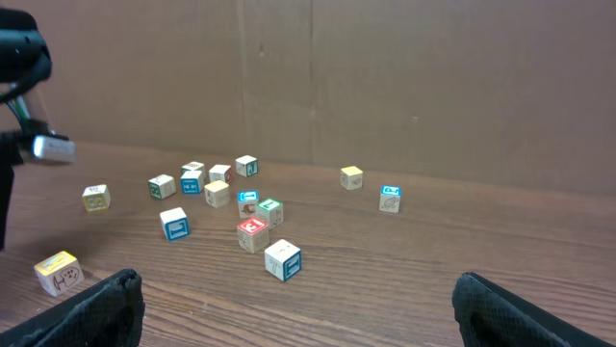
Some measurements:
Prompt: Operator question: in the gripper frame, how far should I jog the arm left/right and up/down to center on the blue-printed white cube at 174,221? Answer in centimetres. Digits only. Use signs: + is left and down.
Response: (17.7, 16.2)

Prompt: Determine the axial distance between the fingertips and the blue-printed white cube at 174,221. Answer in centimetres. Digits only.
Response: 28.0

